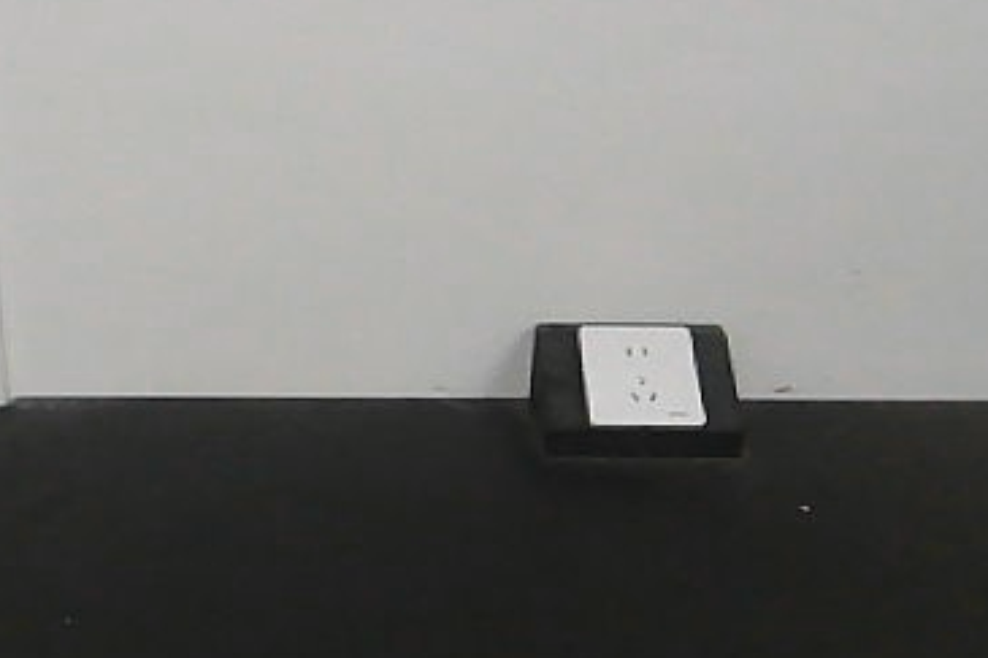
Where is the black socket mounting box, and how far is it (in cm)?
(604, 391), 99.0 cm
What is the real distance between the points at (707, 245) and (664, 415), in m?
0.140
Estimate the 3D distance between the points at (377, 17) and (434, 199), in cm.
14.5
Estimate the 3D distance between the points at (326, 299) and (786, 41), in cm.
38.8
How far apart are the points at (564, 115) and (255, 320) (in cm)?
28.6
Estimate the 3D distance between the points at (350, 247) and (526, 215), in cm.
13.6
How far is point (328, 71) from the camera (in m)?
0.968
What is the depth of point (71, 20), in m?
0.952
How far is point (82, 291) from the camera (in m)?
1.040
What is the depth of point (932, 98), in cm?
97.8
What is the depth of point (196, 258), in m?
1.035
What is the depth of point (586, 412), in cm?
98.9
